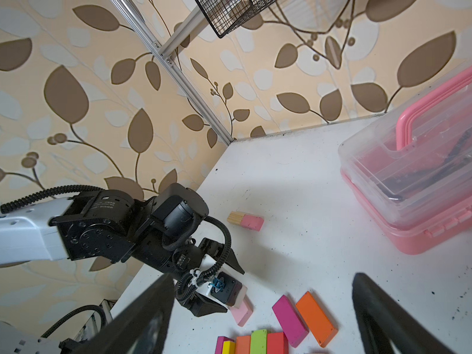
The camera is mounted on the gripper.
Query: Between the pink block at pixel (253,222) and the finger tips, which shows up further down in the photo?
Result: the finger tips
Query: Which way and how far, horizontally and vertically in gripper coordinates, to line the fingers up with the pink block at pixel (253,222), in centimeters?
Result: 2.2 centimeters to the left / 23.6 centimeters down
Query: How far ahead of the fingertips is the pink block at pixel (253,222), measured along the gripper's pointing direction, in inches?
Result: 13.0 inches
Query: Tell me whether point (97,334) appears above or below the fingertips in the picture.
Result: below
